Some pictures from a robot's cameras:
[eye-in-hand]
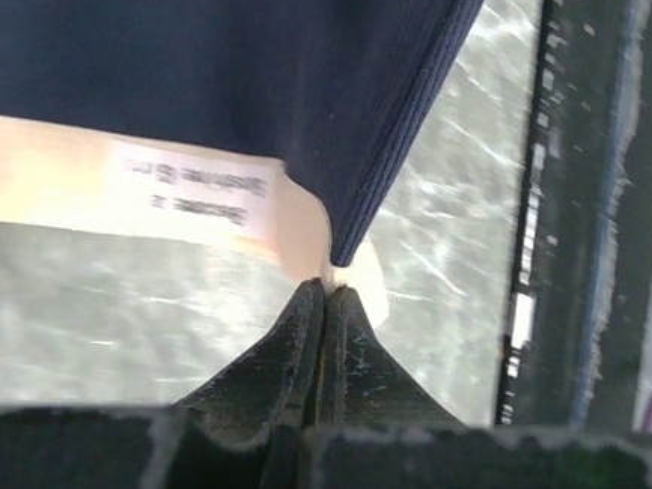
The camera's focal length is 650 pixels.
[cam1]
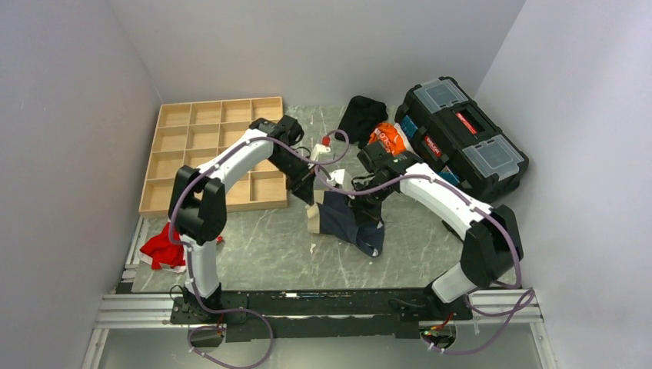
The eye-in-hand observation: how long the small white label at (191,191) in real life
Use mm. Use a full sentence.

The object referred to as the small white label at (191,191) is roughly 59 mm long.

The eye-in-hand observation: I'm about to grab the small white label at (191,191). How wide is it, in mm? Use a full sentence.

The width of the small white label at (191,191) is 31 mm.

